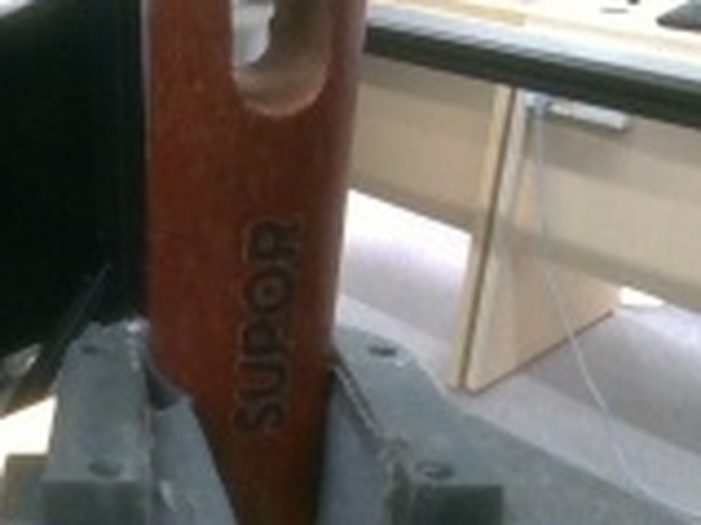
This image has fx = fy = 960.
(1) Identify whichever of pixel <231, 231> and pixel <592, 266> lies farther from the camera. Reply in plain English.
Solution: Pixel <592, 266> is deeper.
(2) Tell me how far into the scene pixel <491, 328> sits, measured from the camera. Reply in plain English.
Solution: I'd say 214.7 centimeters.
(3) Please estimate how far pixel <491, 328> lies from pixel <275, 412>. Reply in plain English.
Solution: Straight line: 208.0 centimeters.
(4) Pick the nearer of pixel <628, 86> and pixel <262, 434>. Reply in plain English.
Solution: I'd say pixel <262, 434>.
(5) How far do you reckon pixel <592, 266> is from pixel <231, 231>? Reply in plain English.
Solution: That's roughly 190.3 centimeters.
